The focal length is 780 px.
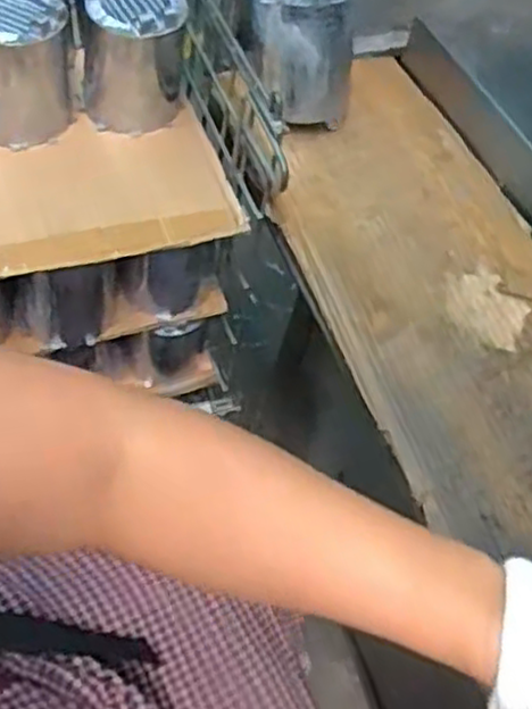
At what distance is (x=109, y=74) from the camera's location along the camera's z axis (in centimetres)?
64.7

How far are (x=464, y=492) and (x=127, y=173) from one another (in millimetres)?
377

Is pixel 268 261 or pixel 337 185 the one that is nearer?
pixel 337 185

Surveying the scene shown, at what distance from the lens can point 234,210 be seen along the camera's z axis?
65.1 centimetres

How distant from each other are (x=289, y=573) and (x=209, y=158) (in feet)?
1.35

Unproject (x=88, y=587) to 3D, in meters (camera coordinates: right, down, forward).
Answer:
(-0.131, 0.164, 0.592)

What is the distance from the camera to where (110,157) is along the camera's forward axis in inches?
26.90

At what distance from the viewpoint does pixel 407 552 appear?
1.315 feet

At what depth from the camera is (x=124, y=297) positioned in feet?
2.38

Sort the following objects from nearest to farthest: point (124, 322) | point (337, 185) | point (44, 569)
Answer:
point (44, 569)
point (337, 185)
point (124, 322)

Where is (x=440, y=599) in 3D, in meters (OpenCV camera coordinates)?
(0.081, 0.111, 0.399)

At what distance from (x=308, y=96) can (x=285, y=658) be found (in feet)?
1.47

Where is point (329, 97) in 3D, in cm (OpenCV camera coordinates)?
(5.4, -22.1, 64.4)

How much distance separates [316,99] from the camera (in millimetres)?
648

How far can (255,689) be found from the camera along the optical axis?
621mm

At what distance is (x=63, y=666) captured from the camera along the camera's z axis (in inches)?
20.62

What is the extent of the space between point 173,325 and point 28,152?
214 mm

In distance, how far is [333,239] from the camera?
626 mm

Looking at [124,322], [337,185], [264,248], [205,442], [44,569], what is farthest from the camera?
[264,248]

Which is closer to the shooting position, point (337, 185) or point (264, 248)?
point (337, 185)

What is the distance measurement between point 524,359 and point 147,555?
34.5 cm

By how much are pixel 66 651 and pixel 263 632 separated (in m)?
0.17

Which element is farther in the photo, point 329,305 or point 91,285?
point 91,285
